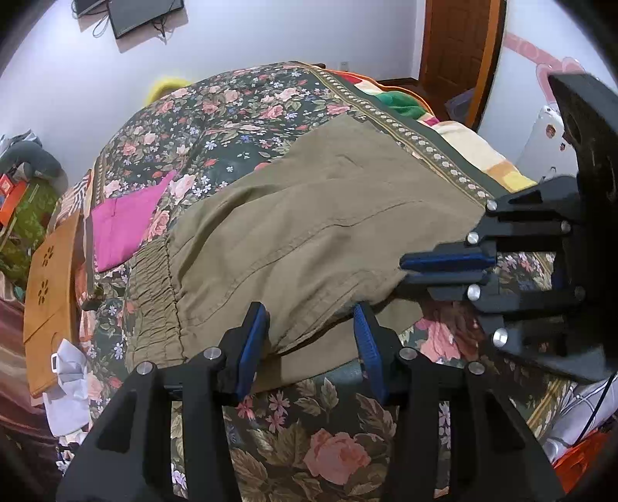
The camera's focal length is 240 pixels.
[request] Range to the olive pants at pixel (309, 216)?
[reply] Along the camera's viewing axis, the olive pants at pixel (309, 216) is 178 mm out.
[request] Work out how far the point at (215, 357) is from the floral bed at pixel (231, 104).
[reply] As the crow flies, the point at (215, 357) to the floral bed at pixel (231, 104) is 658 mm.
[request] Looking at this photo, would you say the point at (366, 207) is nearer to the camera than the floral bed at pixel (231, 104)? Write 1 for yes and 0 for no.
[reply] 1
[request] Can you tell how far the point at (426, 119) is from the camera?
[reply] The point at (426, 119) lies at roughly 390 mm from the camera.
